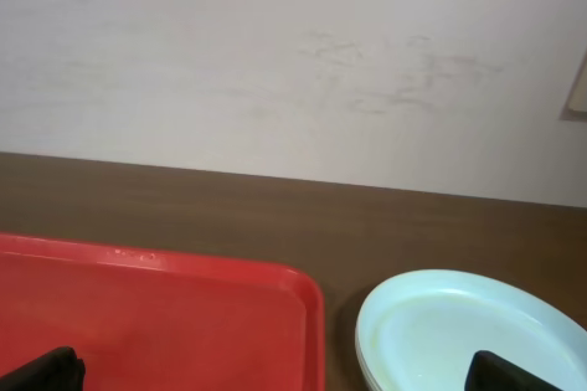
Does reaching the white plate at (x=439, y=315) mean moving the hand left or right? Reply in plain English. The white plate at (x=439, y=315) is positioned to the gripper's right.
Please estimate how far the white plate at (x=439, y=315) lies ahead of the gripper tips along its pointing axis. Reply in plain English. In the pointing direction, the distance still to close between the jaws and the white plate at (x=439, y=315) is 8.7 in.
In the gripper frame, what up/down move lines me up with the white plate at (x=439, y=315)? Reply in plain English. For the arm to point straight at the white plate at (x=439, y=315), its up/down shift in the gripper's own frame is 6.0 in down.
